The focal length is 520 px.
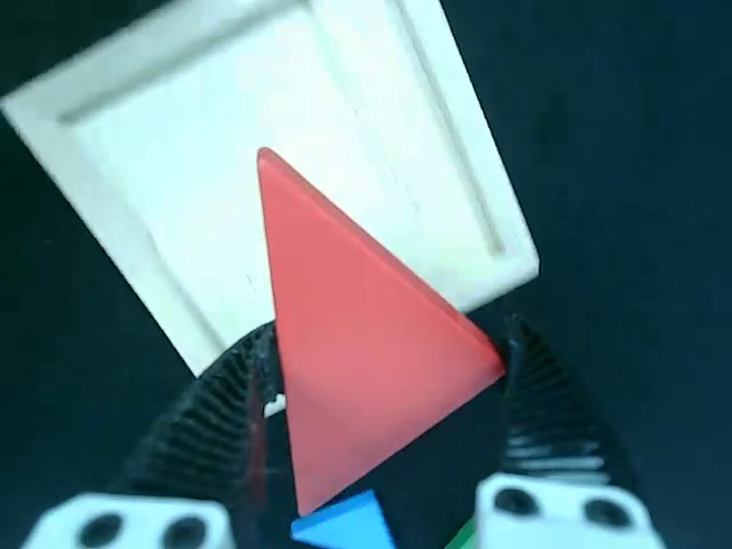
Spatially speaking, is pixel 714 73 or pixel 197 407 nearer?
pixel 197 407

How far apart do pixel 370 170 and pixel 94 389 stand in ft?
0.388

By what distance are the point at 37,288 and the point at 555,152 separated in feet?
0.588

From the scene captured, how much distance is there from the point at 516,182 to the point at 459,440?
106 mm

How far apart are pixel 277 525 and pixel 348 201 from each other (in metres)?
0.131

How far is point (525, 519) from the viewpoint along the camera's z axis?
0.242 ft

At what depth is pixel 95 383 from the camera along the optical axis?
175 millimetres

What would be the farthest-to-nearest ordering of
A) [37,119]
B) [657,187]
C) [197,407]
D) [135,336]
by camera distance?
[657,187] > [135,336] > [37,119] > [197,407]

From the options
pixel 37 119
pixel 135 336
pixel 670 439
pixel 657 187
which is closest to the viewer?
pixel 37 119

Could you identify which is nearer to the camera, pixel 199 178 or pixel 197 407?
pixel 197 407

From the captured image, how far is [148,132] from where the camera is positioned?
155 millimetres

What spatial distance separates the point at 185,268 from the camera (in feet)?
0.557

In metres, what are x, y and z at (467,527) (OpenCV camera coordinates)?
(0.046, 0.111, 0.223)

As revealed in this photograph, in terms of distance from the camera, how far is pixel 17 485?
0.179m

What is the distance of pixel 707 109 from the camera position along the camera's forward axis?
0.644ft

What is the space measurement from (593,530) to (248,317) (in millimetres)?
130

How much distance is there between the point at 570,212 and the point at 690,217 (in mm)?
54

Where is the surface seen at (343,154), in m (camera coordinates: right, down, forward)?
(-0.005, -0.037, 0.171)

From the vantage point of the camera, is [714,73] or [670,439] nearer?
[714,73]

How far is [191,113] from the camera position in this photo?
15.7cm

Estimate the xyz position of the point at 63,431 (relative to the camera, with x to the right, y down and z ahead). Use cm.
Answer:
(-10.0, 5.6, 17.7)

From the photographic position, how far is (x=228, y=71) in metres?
0.156

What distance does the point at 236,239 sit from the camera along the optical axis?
17.1 centimetres
